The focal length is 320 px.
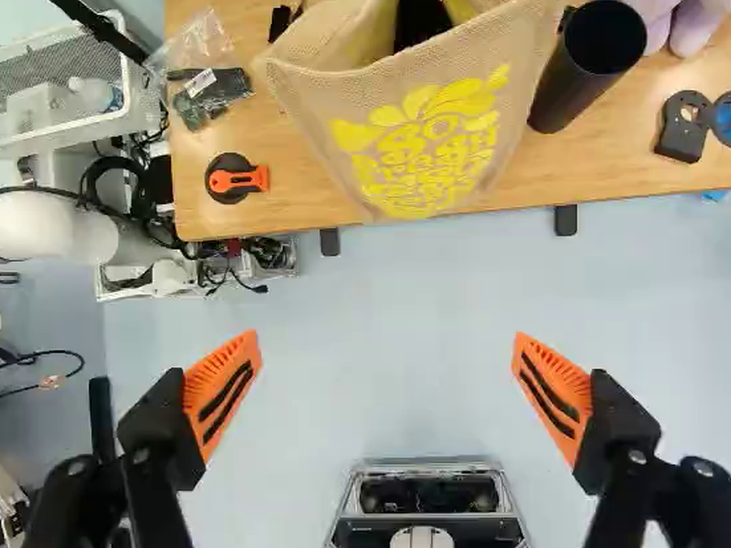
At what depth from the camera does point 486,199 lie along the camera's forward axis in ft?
1.634

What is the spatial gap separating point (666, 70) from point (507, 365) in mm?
954

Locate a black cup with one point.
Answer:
[591,67]

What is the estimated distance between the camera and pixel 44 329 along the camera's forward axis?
1.485 m

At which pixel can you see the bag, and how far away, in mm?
[433, 139], 294 mm

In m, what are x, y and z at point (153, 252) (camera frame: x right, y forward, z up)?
(-0.537, 0.832, 0.053)

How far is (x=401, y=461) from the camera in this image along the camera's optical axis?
120.8cm

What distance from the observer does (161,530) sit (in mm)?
89

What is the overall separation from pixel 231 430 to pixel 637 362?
1.561m

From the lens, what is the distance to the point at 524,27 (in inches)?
7.72

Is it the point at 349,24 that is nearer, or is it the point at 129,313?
the point at 349,24

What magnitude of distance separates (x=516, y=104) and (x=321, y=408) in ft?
4.067

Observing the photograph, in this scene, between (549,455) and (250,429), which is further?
(250,429)

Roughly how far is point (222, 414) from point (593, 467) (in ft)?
0.487

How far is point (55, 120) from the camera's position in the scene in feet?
2.514

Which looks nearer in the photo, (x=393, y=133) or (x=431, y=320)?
(x=393, y=133)

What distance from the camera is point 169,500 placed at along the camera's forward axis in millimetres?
97

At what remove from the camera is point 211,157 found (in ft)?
1.923

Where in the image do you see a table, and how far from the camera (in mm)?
[584,170], 475 mm

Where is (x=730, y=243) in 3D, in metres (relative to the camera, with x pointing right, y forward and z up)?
(1.268, 1.010, 0.105)
